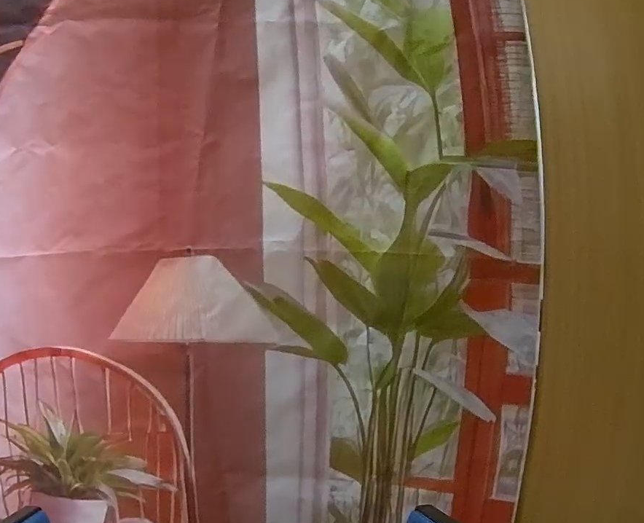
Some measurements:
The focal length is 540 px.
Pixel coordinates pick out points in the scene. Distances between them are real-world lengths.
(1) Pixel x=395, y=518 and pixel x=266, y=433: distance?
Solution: 23.9 cm
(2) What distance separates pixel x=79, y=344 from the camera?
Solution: 75.5 cm
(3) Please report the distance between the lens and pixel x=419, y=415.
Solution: 74.9 cm
